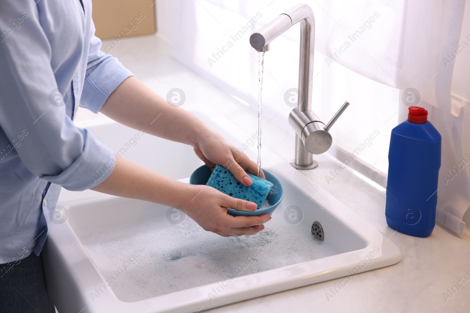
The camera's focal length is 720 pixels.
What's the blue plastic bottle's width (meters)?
0.08 meters
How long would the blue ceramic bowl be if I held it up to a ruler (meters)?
0.16 meters
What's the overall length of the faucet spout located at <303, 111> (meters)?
0.28 meters
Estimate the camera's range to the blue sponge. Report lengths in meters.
1.20 meters
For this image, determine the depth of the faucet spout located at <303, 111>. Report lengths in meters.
1.30 meters
